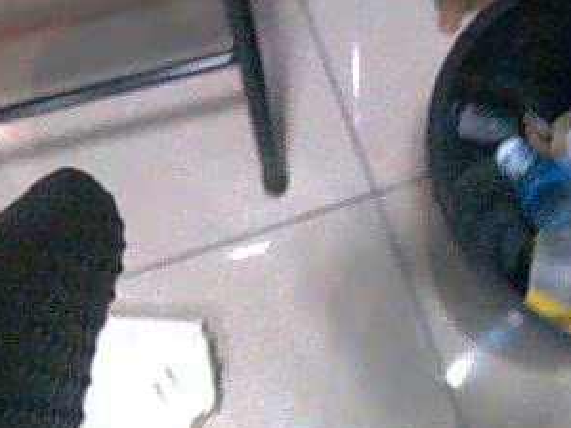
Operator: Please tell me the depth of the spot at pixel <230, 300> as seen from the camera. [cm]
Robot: 68.8cm
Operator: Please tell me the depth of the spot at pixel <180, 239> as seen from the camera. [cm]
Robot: 70.7cm
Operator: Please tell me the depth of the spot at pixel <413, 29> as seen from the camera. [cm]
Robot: 74.0cm
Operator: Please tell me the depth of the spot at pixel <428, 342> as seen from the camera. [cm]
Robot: 66.1cm
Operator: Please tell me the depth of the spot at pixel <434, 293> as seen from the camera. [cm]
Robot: 67.1cm
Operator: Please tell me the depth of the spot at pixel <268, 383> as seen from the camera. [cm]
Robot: 66.6cm
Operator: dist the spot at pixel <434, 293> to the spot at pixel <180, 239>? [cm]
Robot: 23.0cm
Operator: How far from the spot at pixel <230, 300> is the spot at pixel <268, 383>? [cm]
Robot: 7.7cm
